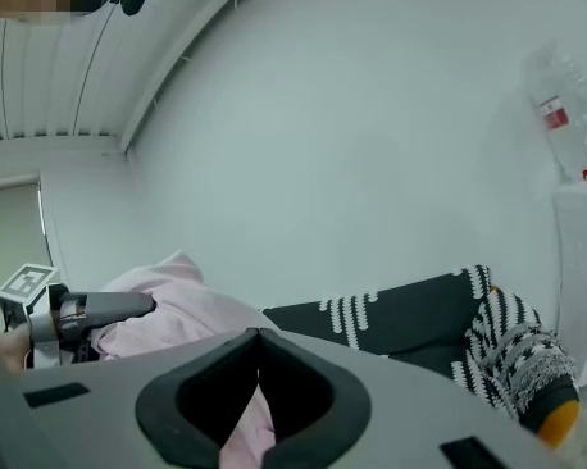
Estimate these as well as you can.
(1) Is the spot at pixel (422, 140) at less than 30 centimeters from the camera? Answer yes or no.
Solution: no
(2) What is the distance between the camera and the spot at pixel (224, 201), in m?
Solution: The spot at pixel (224, 201) sits about 1.243 meters away.
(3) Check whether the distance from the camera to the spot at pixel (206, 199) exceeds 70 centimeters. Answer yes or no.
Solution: yes
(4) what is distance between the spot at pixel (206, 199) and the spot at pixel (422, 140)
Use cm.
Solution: Close to 133.5 centimeters.
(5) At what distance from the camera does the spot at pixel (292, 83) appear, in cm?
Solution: It's 91.0 centimeters away.
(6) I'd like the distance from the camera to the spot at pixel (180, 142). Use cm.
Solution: 135.1 centimeters from the camera.
